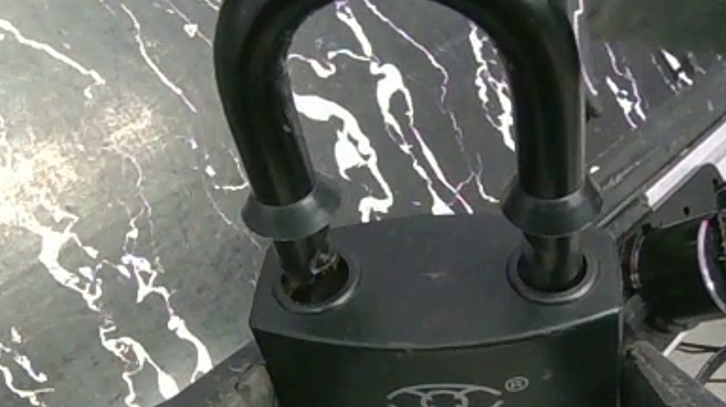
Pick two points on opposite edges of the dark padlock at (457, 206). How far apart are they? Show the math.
Actual span: about 4.2 cm
Endpoints: (259, 234), (593, 188)
Apparent span = sqrt((593 - 259)^2 + (234 - 188)^2) = 337 px
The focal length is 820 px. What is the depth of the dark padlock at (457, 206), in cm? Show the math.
Depth = focal length * actual span / apparent span = 820 * 4.2 / 337 = 10.2 cm
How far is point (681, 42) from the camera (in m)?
0.157
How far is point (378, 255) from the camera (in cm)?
11.8
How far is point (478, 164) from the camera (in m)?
0.444
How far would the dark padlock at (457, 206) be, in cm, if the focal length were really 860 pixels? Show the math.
Depth = focal length * actual span / apparent span = 860 * 4.2 / 337 = 10.7 cm
